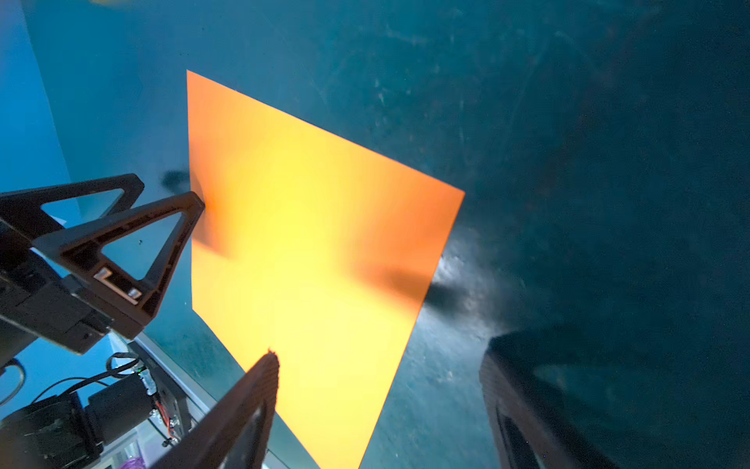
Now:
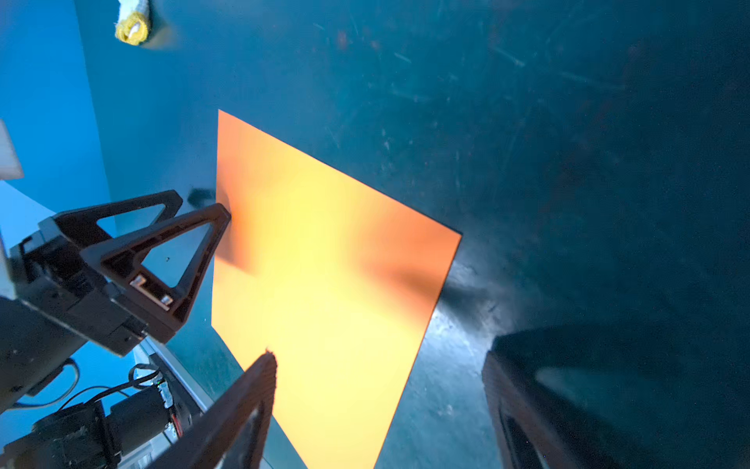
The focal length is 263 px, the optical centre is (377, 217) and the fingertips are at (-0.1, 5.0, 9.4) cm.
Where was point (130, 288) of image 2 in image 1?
[94, 281]
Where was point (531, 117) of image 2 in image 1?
[547, 52]
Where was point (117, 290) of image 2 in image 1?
[78, 283]
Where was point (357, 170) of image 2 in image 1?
[348, 129]
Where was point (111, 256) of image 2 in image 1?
[72, 247]
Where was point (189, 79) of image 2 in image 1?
[150, 37]
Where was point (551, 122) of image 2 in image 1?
[570, 57]
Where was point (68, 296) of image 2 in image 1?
[17, 290]
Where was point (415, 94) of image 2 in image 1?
[414, 35]
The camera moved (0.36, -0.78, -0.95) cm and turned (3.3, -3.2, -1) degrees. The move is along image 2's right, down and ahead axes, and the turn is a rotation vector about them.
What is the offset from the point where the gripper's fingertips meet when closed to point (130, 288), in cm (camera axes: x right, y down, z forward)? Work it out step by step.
Same point in image 1: (94, 281)
Lens distortion: small, but non-square pixels can throw off triangulation
Depth by eye ≈ 14.5 cm
Right of the camera ≈ -13.7 cm
Down from the camera ≈ 3.7 cm
From the fingertips = (right, down, depth) - fingertips = (-13.7, 3.7, 14.5) - (-0.1, 5.0, 9.4) = (-13.6, -1.3, 5.1) cm
Between the fingers? no
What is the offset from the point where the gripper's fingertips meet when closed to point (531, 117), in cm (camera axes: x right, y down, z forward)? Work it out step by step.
Same point in image 1: (547, 52)
Lens distortion: small
Corrected for the turn = (547, 52) rotated by (-3.3, 3.2, 1) degrees = (565, 70)
Shift in y = 70 - 117 = -47 px
Pixels from centre = 70 - 217 = -147 px
Depth = (focal length × move down - pixels from centre × move ahead) / shift = (263 × (-0.78) - (-147) × (-0.95)) / (-47) = (-205.14 - 139.65) / (-47) = -344.79 / (-47) = 7.3 cm
Right of the camera ≈ 4.3 cm
Down from the camera ≈ -2.6 cm
From the fingertips = (right, down, depth) - fingertips = (4.3, -2.6, 7.3) - (-0.1, 5.0, 9.4) = (4.4, -7.6, -2.1) cm
Between the fingers? no
